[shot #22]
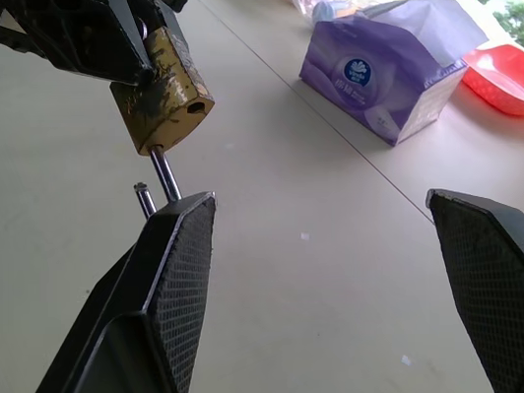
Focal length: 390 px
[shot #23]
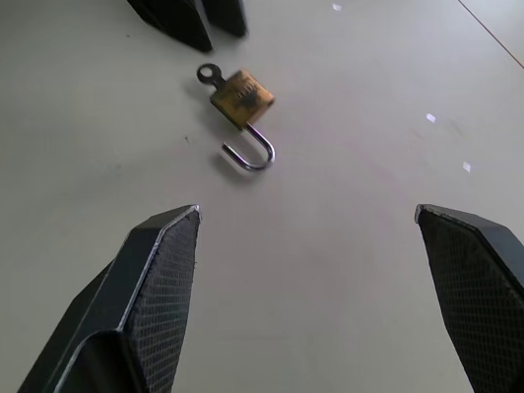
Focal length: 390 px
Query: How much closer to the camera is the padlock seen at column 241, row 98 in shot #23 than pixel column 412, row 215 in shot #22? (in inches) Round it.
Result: 4
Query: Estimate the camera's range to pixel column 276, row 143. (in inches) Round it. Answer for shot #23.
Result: 8
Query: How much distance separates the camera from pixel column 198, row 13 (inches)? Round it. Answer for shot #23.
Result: 7
